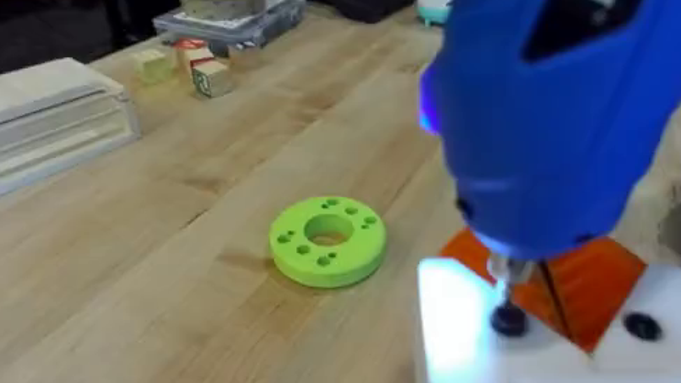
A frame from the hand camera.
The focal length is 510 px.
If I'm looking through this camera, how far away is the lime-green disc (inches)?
16.1

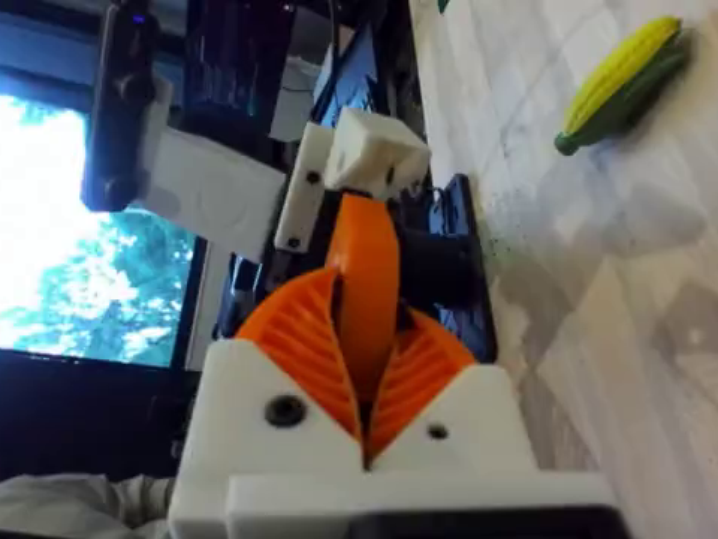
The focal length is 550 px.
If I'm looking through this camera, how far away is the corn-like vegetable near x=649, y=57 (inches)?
11.8

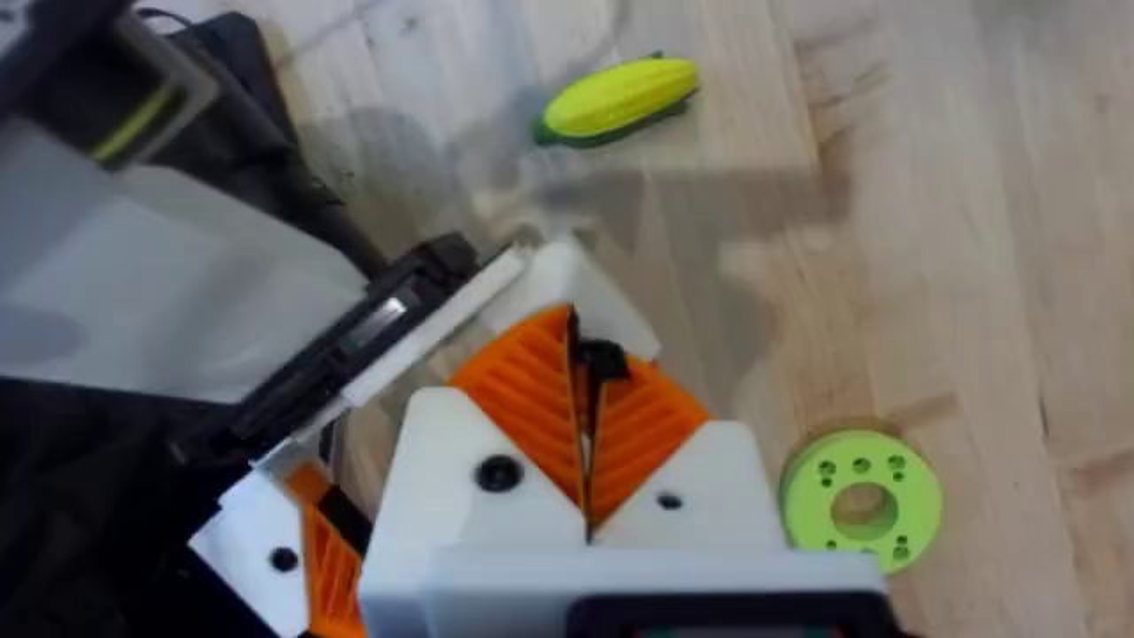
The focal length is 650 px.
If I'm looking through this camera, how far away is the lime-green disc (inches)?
14.7

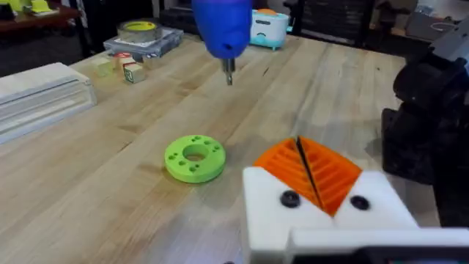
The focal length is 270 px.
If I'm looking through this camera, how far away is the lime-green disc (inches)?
16.2

